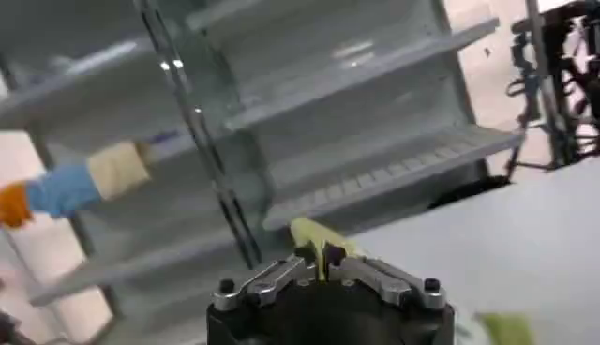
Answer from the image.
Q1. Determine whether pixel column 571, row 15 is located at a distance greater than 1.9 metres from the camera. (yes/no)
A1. No.

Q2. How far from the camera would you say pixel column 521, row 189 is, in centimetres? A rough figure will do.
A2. 55

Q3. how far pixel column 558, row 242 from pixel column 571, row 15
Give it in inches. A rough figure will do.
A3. 37

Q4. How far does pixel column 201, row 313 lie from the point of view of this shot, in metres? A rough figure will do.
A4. 1.34

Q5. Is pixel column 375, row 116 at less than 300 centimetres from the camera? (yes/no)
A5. Yes.

